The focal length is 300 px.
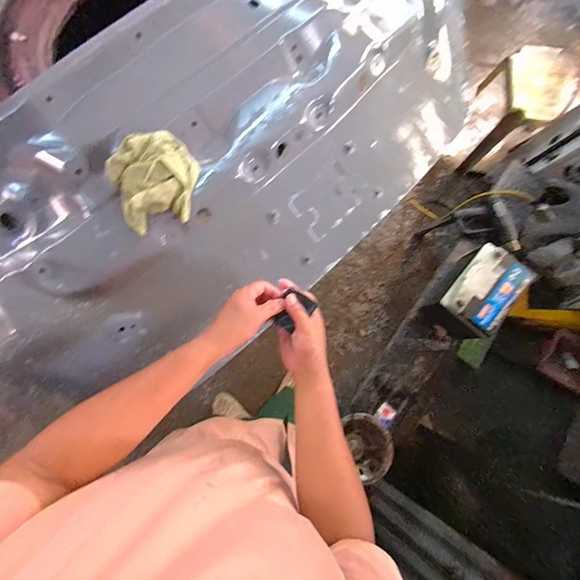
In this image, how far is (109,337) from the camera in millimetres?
553

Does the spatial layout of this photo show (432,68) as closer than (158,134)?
No

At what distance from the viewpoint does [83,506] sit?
0.292m

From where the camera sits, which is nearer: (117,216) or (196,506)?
(196,506)

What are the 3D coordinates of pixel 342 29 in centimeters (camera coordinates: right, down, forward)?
(10.6, -52.8, 61.0)

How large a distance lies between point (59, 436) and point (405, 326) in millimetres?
1038

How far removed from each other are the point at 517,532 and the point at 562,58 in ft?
6.678

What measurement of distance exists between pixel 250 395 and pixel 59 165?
1.145 m

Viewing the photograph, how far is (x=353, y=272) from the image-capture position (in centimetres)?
161.5

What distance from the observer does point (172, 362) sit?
421 mm

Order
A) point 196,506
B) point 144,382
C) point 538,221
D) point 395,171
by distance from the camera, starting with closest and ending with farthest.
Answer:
point 196,506, point 144,382, point 395,171, point 538,221

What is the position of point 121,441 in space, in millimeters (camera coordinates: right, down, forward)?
(-220, 198, 392)

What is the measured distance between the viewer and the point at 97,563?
0.239 metres

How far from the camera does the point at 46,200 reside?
531mm

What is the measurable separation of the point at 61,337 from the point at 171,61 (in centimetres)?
51.7

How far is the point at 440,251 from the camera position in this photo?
1630mm

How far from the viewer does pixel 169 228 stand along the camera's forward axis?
52.5 cm

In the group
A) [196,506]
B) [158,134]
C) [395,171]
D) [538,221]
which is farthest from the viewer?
[538,221]

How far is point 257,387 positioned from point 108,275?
3.291ft

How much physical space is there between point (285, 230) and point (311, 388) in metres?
0.313

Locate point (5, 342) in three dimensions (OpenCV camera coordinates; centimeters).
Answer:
(-49.1, 9.0, 51.8)

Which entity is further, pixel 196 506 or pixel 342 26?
pixel 342 26

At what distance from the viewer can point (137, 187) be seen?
0.487 m
